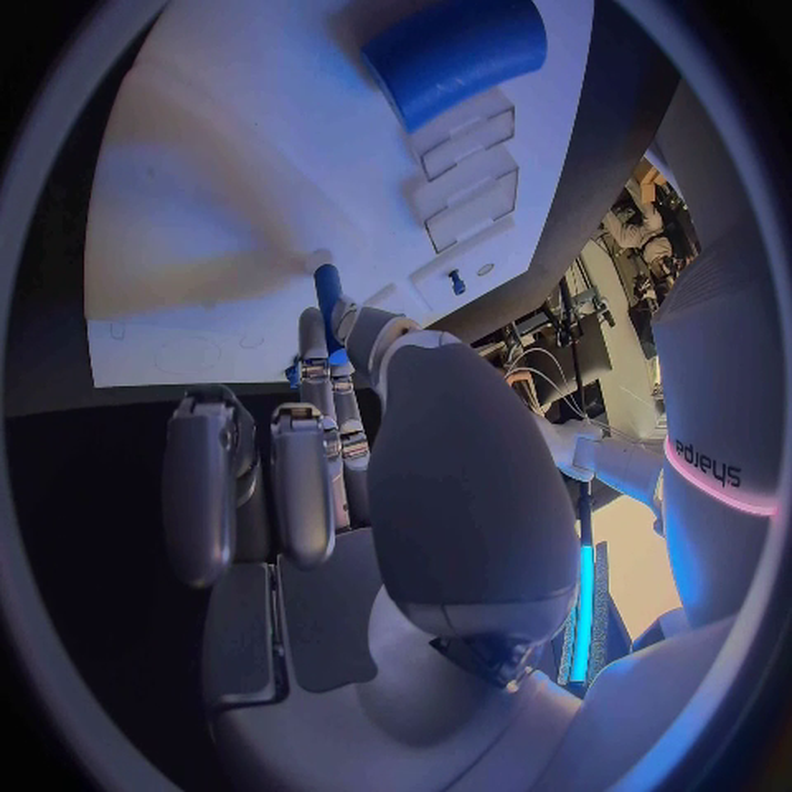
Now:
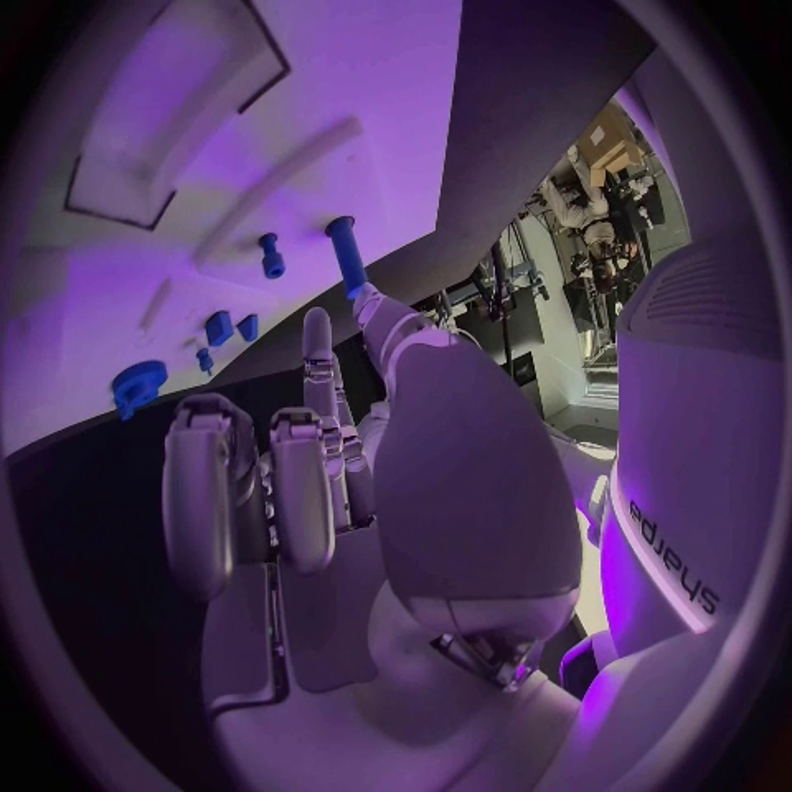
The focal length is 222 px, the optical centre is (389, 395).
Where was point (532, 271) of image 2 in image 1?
[596, 297]
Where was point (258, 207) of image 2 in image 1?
[459, 253]
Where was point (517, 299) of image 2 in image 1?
[583, 327]
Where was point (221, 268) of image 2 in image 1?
[422, 283]
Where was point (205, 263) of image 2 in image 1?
[417, 277]
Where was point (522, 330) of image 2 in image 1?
[590, 358]
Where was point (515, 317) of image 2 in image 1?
[583, 345]
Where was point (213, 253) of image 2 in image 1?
[425, 273]
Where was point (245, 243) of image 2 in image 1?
[442, 271]
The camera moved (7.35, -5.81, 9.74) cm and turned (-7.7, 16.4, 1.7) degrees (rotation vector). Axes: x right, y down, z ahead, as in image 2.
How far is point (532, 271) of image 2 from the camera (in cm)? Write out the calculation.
Same point in image 1: (596, 297)
Lens distortion: too large to triangulate
Depth by eye ≈ 112.9 cm
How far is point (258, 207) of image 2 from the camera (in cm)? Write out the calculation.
Same point in image 1: (459, 253)
Lens distortion: too large to triangulate
Depth by eye ≈ 8.3 cm
